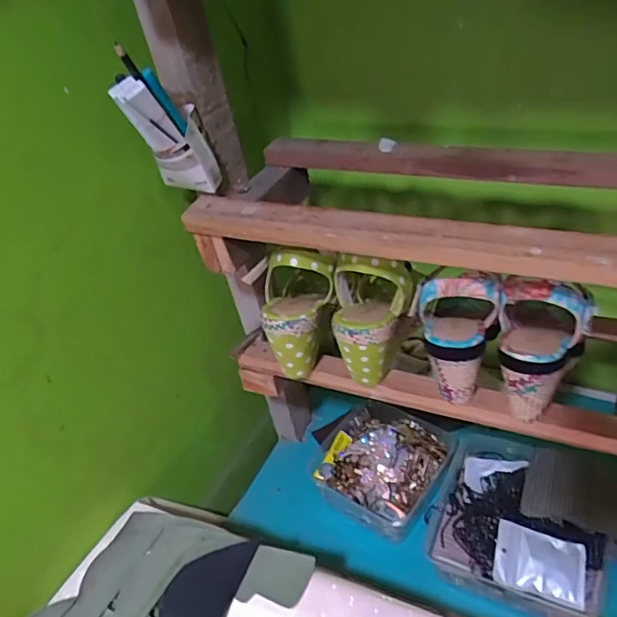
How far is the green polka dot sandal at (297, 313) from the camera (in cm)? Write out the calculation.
Edges: (304, 249), (288, 378)
True size ≈ 14.0 cm
Apparent size = √((304 − 288)² + (378 − 249)²) = 130 px
Focal length ≈ 530 px
Depth = focal length × true size ÷ apparent size = 530 × 14.0 ÷ 130 = 57.1 cm
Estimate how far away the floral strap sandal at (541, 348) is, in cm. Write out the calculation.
Edges: (537, 278), (531, 421)
True size ≈ 13.1 cm
Apparent size = √((537 − 531)² + (421 − 278)²) = 143 px
Depth = focal length × true size ÷ apparent size = 530 × 13.1 ÷ 143 = 48.6 cm
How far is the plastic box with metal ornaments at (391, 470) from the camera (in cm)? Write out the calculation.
Edges: (315, 434), (433, 493)
True size ≈ 18.3 cm
Apparent size = √((433 − 315)² + (493 − 434)²) = 132 px
Depth = focal length × true size ÷ apparent size = 530 × 18.3 ÷ 132 = 73.5 cm
